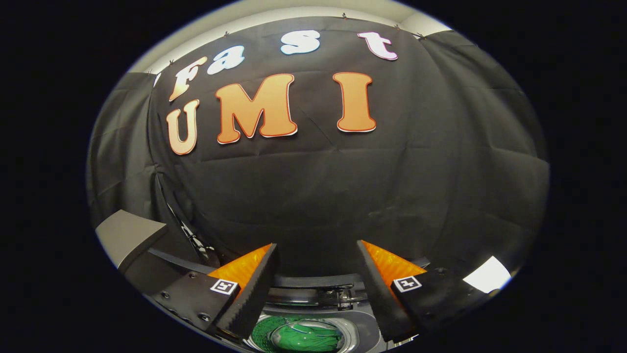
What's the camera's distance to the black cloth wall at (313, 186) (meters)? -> About 0.699 metres from the camera.
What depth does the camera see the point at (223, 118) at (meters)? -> About 0.602 metres.
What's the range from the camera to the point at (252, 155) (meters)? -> Maybe 0.661 metres.
